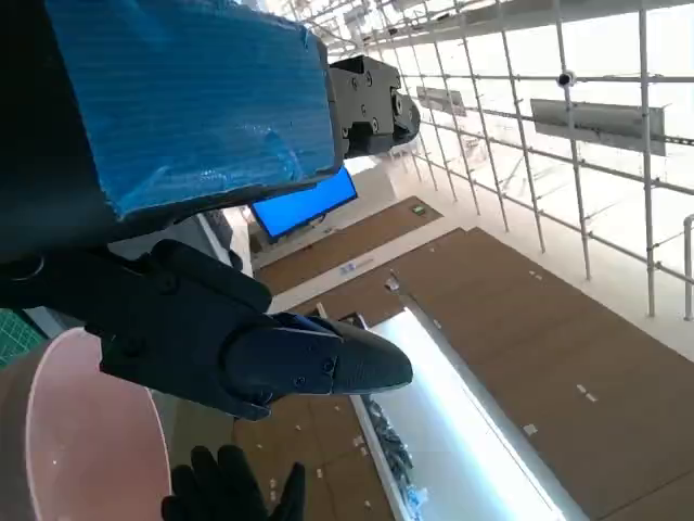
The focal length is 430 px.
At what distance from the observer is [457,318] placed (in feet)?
10.663

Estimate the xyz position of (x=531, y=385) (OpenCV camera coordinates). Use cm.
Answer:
(110.9, 72.8, 251.7)

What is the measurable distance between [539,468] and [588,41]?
108.51 inches

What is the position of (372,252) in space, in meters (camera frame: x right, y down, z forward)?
(0.291, -0.119, 4.604)

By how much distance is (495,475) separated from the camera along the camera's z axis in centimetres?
224.5

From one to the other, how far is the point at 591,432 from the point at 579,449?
123mm

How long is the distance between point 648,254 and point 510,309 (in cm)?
106.9

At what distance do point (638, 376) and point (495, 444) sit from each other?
2.884 ft

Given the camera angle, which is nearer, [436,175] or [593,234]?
[593,234]

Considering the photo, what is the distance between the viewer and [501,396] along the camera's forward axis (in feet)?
8.328

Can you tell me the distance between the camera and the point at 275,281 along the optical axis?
4.838 metres

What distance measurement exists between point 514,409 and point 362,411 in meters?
0.908

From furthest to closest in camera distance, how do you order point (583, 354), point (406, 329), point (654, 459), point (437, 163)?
1. point (437, 163)
2. point (406, 329)
3. point (583, 354)
4. point (654, 459)

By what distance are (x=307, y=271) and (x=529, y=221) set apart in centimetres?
235.8

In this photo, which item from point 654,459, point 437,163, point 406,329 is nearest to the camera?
point 654,459

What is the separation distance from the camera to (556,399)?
2388 mm

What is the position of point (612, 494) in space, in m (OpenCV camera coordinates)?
(1.215, 1.052, 1.918)

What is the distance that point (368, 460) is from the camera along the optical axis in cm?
238.9

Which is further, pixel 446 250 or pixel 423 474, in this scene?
pixel 446 250

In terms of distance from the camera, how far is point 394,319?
3570mm

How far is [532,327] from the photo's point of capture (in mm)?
2898

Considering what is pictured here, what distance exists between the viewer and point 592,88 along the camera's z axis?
9.961 ft

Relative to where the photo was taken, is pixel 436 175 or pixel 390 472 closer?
pixel 390 472
